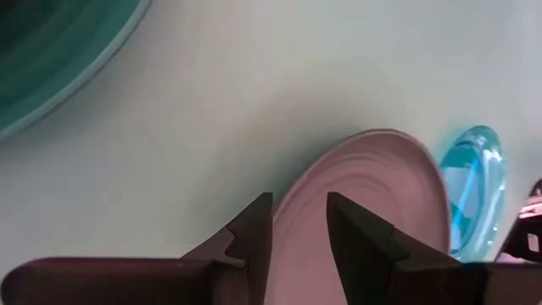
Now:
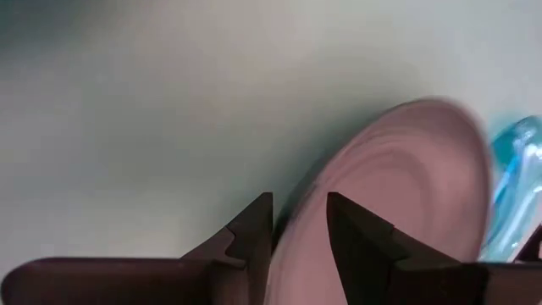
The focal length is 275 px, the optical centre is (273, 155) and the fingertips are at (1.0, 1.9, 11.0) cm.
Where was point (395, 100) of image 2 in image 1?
[353, 128]
